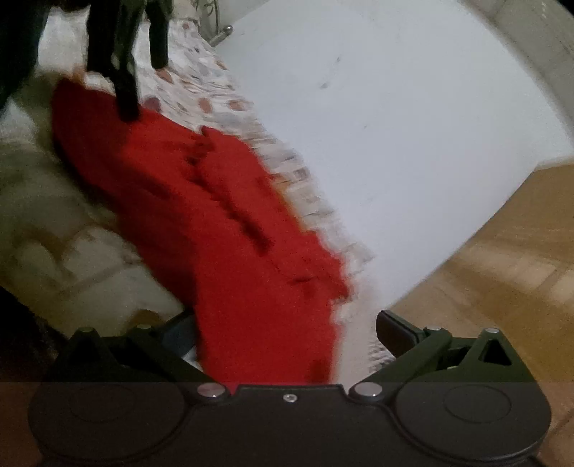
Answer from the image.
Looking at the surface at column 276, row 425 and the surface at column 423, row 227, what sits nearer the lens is the surface at column 276, row 425.
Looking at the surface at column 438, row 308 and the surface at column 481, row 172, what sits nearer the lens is the surface at column 438, row 308.
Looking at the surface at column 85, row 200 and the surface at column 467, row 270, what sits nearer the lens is the surface at column 85, row 200.
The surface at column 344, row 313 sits 46 cm from the camera.
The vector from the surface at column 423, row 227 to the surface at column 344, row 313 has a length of 131 cm.
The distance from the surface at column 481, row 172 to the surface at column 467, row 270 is 75 cm.
